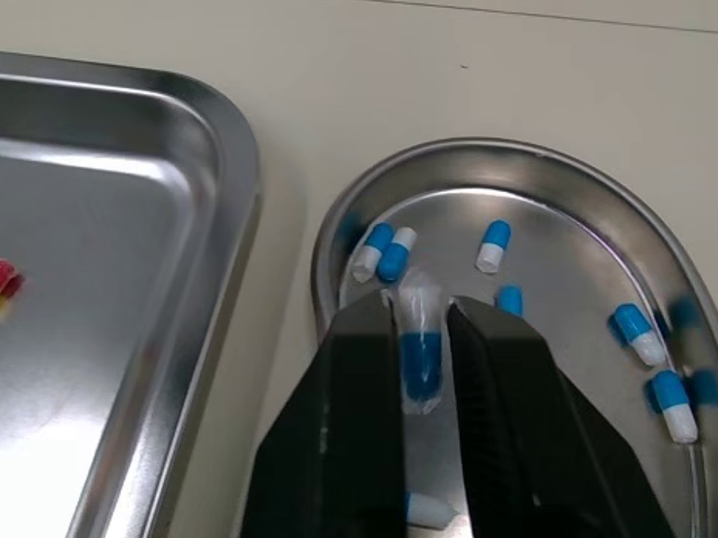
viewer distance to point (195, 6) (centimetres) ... 27.3
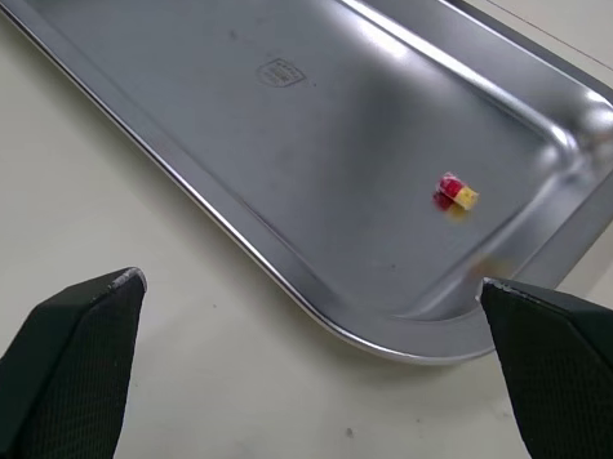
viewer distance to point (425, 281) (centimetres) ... 20.0
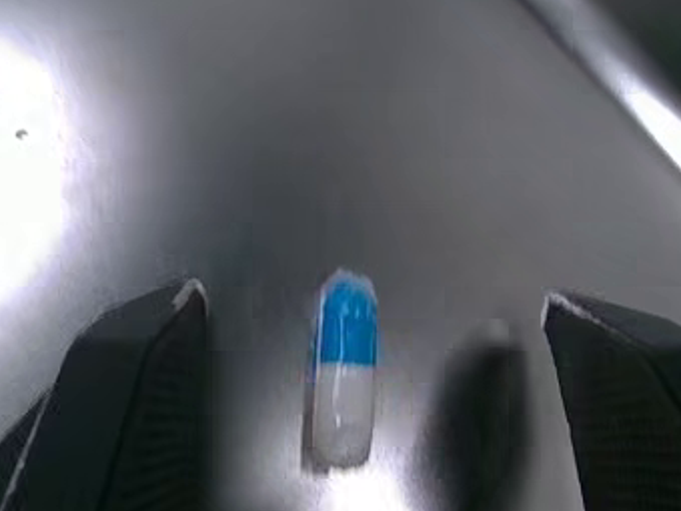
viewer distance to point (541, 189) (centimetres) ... 12.6
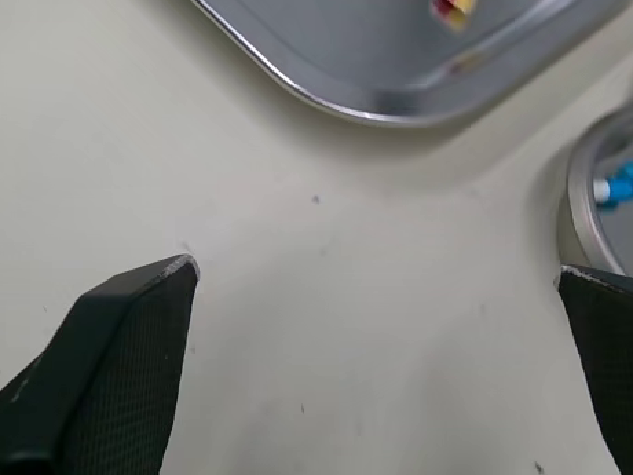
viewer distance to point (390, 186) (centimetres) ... 17.8
